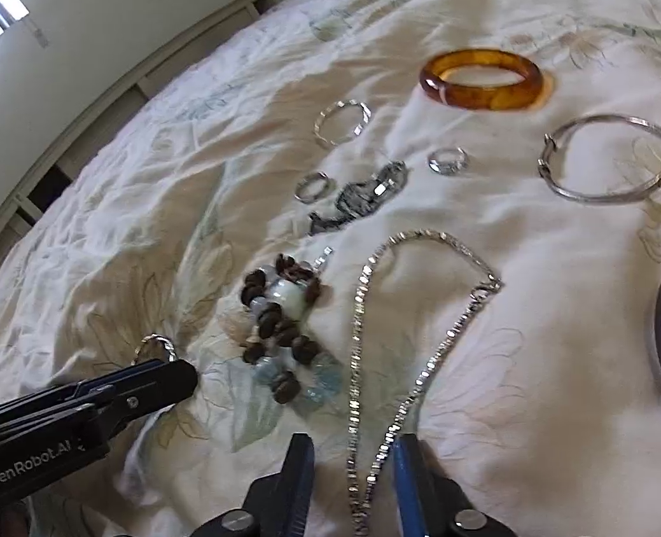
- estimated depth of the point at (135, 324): 8.0 inches.
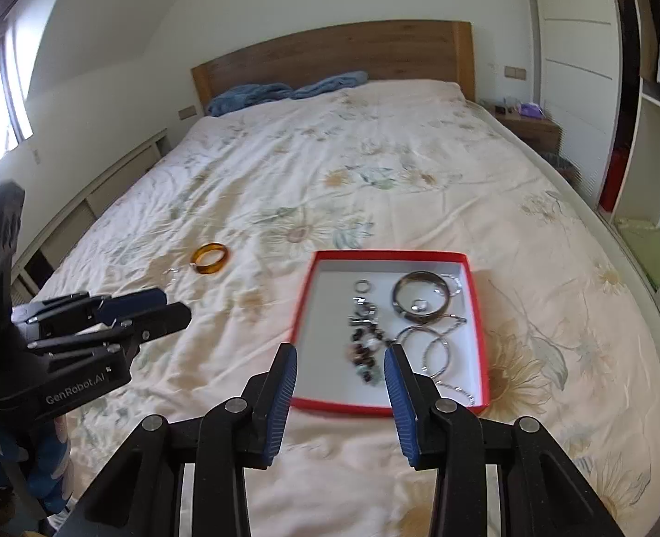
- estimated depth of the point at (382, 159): 26.7 inches.
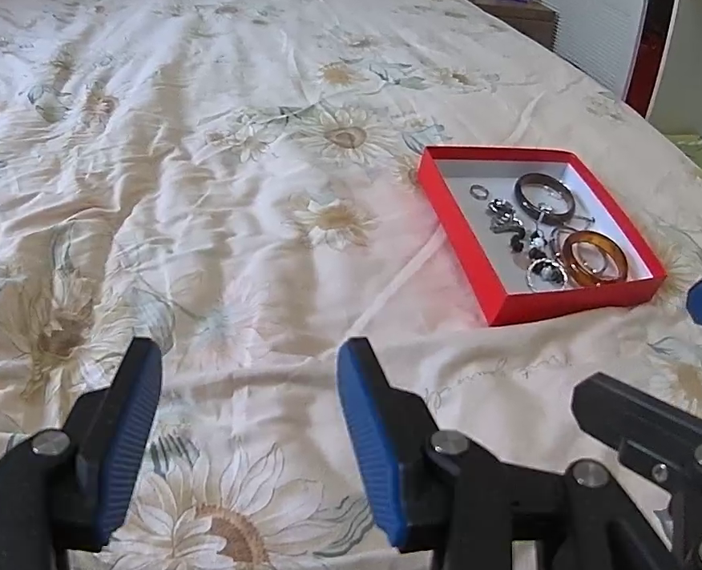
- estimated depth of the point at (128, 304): 14.5 inches.
